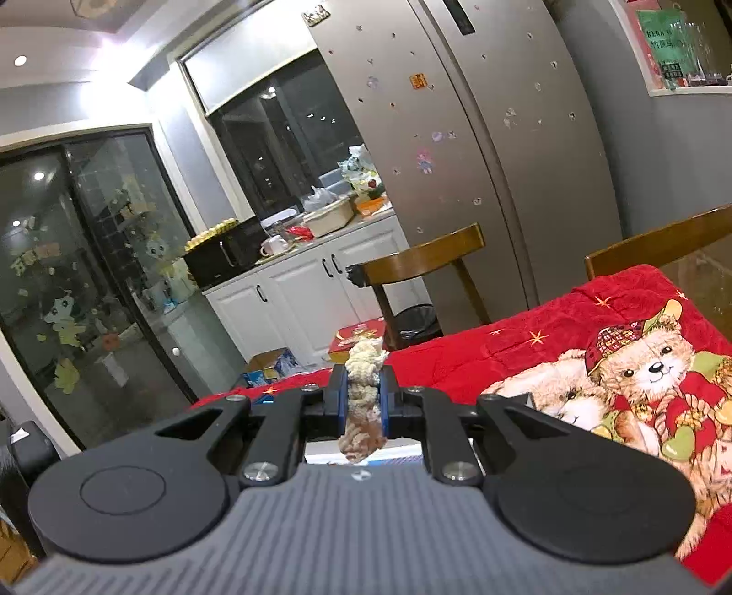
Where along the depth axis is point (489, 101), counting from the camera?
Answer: 1036 millimeters
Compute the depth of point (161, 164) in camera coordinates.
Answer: 2068 millimeters
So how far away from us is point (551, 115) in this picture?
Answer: 1005 millimeters
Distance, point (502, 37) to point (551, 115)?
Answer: 350 millimeters
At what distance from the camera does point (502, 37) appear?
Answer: 915 millimeters
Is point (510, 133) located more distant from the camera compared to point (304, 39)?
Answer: Nope
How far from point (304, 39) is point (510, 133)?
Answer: 1474 millimeters
